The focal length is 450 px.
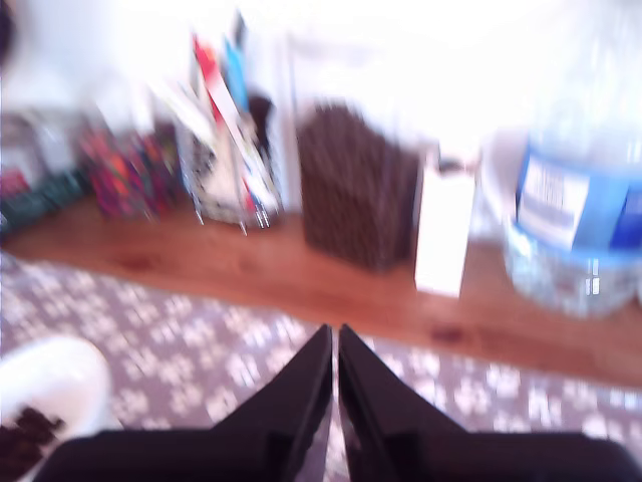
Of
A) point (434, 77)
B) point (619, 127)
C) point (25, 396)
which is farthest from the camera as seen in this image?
point (434, 77)

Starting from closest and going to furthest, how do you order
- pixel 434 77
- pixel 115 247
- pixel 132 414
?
pixel 132 414 < pixel 434 77 < pixel 115 247

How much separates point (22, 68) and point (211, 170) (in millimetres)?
347

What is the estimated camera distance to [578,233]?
46.6cm

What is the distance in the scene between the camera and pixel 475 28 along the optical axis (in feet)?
1.71

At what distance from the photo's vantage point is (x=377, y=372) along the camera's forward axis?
0.10 metres

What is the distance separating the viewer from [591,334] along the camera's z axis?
0.50 metres

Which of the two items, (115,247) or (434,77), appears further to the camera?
(115,247)

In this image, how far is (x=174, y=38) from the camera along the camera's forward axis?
0.61m

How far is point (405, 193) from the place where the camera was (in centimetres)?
55.0

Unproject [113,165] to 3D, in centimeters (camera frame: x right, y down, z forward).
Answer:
(-31.0, -11.3, 66.1)

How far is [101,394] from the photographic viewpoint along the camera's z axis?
315 millimetres

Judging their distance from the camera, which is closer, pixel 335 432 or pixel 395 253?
pixel 335 432

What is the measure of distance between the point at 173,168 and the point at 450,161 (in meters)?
0.44

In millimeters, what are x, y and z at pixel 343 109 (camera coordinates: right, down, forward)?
(20, -172, 586)

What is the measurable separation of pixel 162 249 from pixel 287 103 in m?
0.27

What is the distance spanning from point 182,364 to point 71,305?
17.7 centimetres

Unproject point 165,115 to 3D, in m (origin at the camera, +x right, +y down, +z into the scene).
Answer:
(-0.261, -0.204, 0.732)

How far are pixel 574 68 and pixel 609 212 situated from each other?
170 millimetres

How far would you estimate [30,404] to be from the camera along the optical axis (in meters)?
0.36

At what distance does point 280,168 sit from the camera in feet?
2.23

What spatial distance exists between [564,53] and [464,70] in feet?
0.35

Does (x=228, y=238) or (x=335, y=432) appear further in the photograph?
(x=228, y=238)
